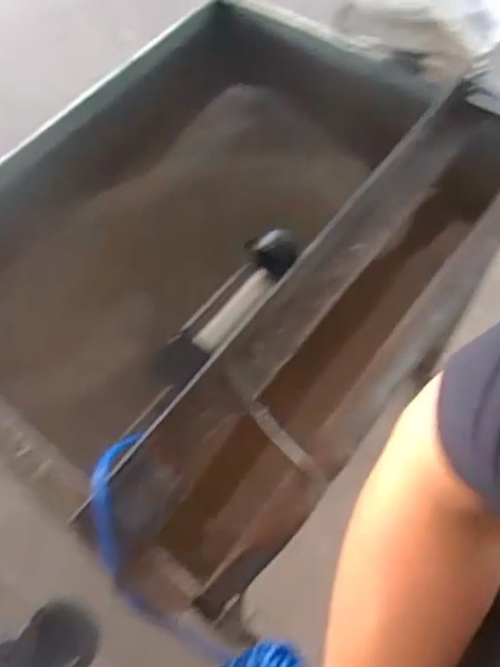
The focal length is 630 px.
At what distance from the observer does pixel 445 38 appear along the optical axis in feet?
6.564

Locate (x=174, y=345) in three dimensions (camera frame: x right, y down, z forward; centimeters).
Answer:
(-10.0, 1.4, 82.8)

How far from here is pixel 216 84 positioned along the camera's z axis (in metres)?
1.055

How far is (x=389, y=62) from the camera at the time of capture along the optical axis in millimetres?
870

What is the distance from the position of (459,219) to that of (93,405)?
579 mm

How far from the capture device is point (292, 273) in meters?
0.686

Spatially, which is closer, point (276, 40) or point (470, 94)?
point (470, 94)

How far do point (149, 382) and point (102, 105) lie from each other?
457mm

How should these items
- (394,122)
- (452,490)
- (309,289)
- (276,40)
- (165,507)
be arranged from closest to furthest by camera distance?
1. (452,490)
2. (165,507)
3. (309,289)
4. (394,122)
5. (276,40)

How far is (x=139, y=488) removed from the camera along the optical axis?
23.17 inches

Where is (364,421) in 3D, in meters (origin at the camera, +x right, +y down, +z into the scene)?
(0.112, 0.085, 0.639)

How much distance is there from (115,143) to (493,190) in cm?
59.6

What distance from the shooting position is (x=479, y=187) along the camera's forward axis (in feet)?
2.966

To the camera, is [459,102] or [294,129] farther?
[294,129]

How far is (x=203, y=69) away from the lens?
3.375 feet

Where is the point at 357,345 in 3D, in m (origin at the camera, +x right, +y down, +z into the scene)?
(0.147, 0.014, 0.885)

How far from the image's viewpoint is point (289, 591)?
4.132ft

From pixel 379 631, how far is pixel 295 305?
371mm

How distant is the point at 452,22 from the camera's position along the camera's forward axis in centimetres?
198.4

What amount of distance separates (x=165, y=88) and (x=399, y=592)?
892mm

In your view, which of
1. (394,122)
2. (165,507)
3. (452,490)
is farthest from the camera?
(394,122)

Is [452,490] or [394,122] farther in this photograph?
[394,122]

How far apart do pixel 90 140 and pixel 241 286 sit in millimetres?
371
